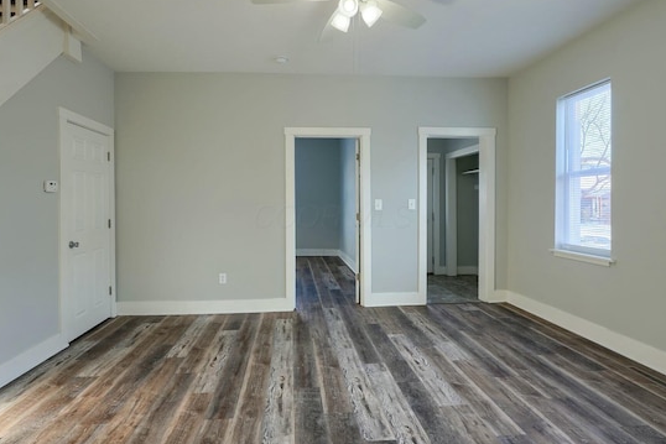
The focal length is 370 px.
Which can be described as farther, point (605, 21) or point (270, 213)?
point (270, 213)

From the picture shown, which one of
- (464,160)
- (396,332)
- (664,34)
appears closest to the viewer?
(664,34)

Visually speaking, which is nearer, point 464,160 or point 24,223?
point 24,223

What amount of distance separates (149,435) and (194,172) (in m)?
2.81

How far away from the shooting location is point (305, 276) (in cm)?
635

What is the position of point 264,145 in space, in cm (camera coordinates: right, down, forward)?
(-78, -88, 422)

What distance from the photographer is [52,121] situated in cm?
304

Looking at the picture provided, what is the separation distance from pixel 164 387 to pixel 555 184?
3895 mm

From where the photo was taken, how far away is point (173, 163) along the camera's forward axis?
414 centimetres

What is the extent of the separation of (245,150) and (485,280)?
3.28 metres

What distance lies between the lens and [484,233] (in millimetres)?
4573

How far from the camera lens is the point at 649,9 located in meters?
2.70

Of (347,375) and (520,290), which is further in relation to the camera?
(520,290)

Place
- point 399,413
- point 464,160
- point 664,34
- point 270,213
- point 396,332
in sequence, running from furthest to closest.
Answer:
point 464,160 → point 270,213 → point 396,332 → point 664,34 → point 399,413

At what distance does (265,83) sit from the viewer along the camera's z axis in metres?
4.20

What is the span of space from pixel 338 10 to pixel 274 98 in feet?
6.76

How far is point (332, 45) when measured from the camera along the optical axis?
11.3ft

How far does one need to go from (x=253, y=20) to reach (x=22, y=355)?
3.08 metres

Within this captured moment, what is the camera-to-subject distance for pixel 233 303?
4.24m

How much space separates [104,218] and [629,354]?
495 cm

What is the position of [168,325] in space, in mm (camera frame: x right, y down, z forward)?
(-1669, 1055, 3789)

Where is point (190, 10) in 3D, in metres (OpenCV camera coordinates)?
(-1.09, -1.61, 2.79)

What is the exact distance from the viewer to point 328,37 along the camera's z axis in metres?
2.79
